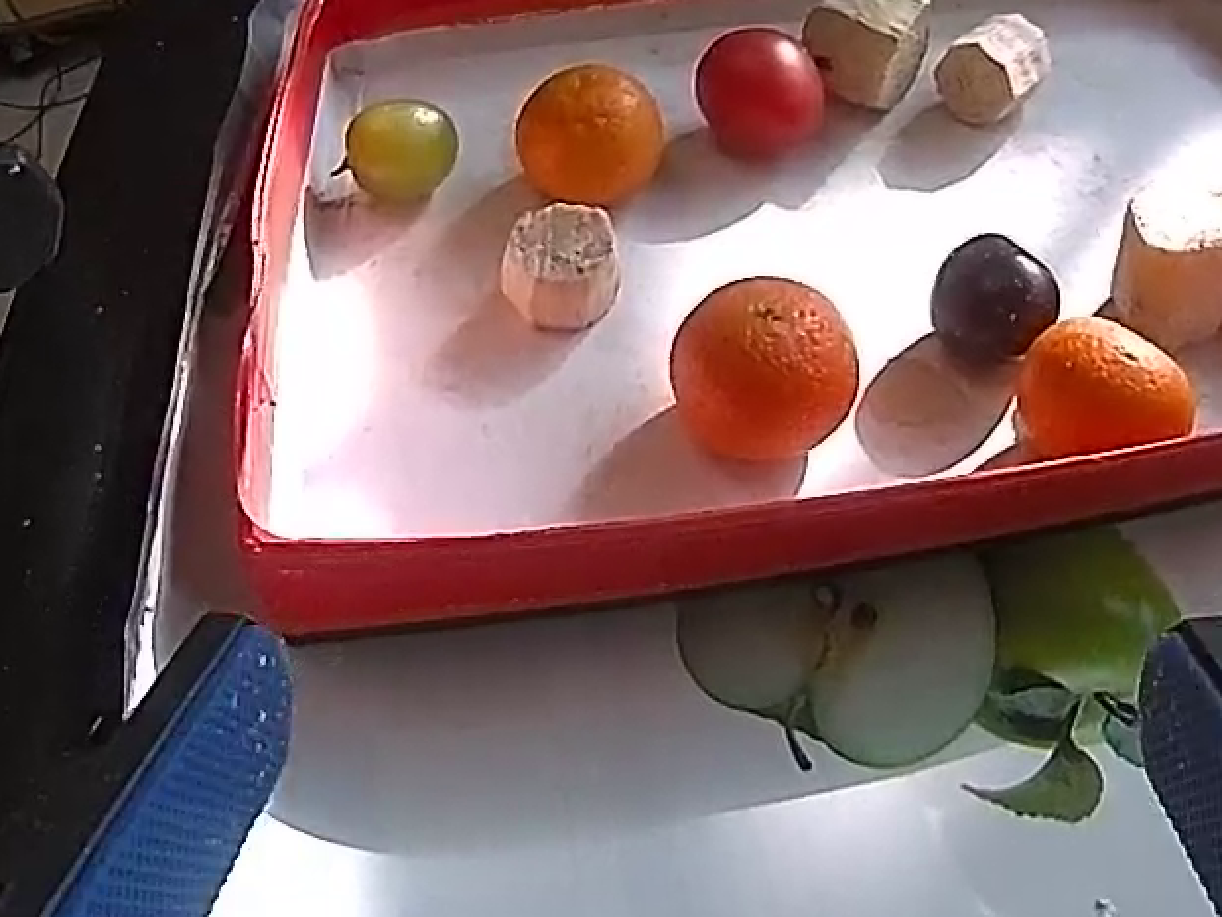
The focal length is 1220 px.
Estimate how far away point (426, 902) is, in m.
0.175
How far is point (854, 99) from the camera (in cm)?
31.9
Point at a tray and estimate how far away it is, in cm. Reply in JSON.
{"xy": [430, 456], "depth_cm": 23.9}
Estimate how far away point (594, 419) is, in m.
0.247
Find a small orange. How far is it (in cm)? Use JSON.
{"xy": [1096, 385], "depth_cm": 21.7}
